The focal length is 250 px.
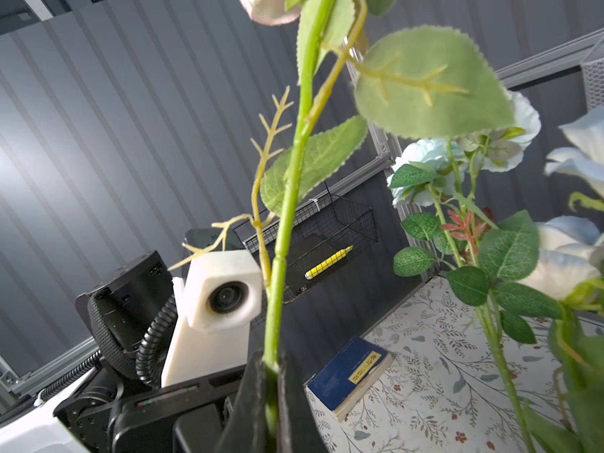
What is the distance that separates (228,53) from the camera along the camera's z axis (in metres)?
0.563

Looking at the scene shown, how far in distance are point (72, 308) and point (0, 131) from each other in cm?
34.5

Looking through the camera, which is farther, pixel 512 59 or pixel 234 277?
pixel 512 59

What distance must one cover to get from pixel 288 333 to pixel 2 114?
76.0cm

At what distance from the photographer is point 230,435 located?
2.37 inches

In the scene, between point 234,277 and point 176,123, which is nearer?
point 234,277

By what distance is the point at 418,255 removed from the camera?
0.877 feet

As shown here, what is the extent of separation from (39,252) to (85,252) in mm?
78

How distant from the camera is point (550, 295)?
20.6cm

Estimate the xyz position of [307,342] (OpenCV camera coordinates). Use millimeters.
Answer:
(9, 307, 735)

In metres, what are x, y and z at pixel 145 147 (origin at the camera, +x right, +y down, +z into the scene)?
(-0.338, -0.159, 0.510)

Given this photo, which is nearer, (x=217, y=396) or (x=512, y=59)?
(x=217, y=396)

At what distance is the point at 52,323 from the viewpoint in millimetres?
468

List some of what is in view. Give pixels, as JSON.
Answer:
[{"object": "lowest leaf", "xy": [312, 164]}, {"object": "thin yellowish sprig", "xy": [268, 129]}]

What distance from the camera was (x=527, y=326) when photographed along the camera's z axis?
0.235m

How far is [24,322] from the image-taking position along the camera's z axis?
0.449m

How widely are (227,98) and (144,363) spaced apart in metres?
0.552

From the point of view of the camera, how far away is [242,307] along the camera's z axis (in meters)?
0.130
